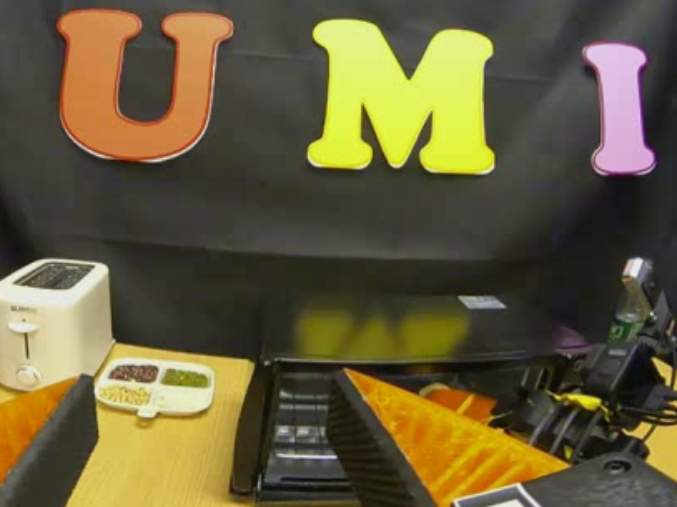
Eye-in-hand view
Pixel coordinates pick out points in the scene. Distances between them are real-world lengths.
What distance separates the spot at pixel <493, 187> from the spot at pixel <652, 173>? Use a full sentence.
The spot at pixel <493, 187> and the spot at pixel <652, 173> are 37.5 centimeters apart.
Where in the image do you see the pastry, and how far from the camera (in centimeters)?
I can't spot any pastry.
What's the distance to the oven at <408, 358> from the camera position? Use a full sentence.
Relative to the camera, the oven at <408, 358> sits at a depth of 42.0 centimeters.
For this image, determine the depth of the spot at pixel <193, 85>. Use a full sentence.
The distance between the lens and the spot at pixel <193, 85> is 79.5 centimeters.
